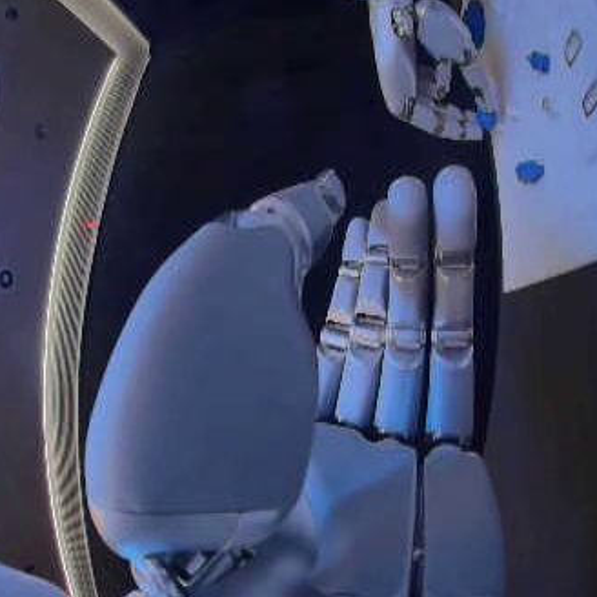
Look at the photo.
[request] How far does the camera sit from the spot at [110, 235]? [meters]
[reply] Close to 0.924 m.
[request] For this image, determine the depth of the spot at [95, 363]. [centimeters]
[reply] I'd say 90.6 cm.
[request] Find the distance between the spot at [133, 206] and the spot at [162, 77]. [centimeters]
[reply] Around 57.5 cm, point to point.
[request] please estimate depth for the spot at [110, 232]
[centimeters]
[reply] It's about 92.5 cm away.
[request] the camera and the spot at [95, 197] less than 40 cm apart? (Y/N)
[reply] N
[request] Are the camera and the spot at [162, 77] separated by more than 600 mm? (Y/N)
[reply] Y
